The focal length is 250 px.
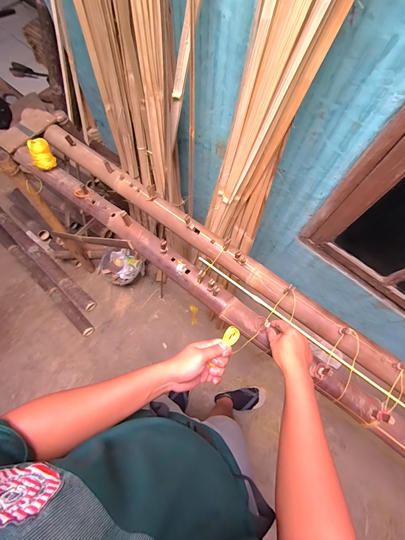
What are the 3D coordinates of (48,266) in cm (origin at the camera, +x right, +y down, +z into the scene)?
(-94.0, -2.2, 151.8)

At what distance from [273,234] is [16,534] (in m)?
1.123

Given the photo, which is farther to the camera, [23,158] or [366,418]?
[23,158]

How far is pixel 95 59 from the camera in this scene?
2.565 ft

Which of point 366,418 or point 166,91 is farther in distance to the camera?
point 166,91

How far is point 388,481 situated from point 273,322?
1337 mm

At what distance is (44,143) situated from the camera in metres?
0.758

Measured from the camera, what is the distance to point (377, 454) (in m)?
1.265

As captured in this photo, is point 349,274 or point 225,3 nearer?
point 225,3

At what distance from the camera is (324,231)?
90.5cm

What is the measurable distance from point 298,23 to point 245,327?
58.6 cm

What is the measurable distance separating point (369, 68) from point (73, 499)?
0.797m

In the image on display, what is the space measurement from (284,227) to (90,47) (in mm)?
892

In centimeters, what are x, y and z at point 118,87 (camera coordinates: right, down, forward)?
(-27.5, -59.6, 81.3)

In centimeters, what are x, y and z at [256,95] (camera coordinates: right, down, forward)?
(10.9, -35.5, 50.6)

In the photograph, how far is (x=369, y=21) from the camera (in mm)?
450

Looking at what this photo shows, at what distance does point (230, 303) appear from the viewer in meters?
0.642

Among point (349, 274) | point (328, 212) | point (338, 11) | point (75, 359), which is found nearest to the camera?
point (338, 11)

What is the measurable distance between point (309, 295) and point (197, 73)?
42.34 inches

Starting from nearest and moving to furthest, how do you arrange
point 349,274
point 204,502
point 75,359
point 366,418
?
point 204,502 → point 366,418 → point 349,274 → point 75,359

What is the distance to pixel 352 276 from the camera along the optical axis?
0.977 m

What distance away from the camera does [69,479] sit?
0.742 ft

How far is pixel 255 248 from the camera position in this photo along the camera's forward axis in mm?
1353
